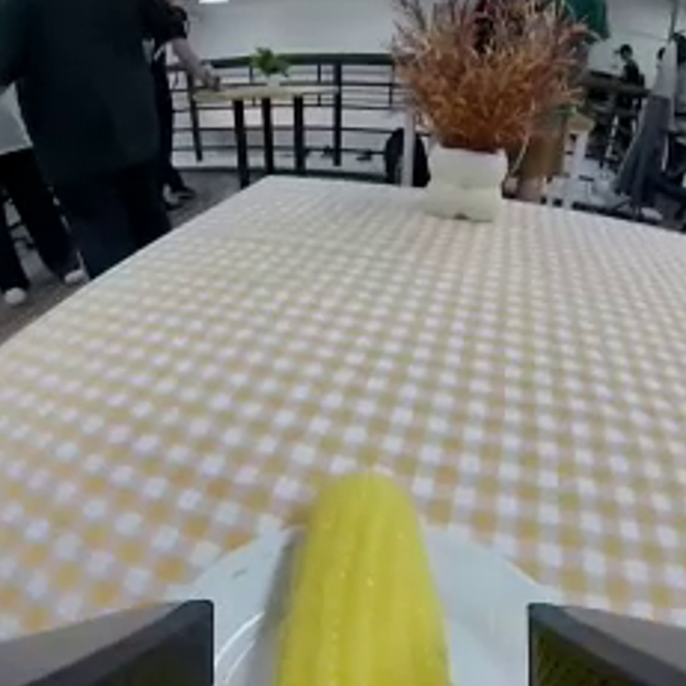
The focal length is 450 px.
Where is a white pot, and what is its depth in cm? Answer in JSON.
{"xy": [467, 170], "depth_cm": 47.6}
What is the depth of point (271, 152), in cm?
296.6
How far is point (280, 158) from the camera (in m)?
3.405
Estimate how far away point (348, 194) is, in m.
0.589
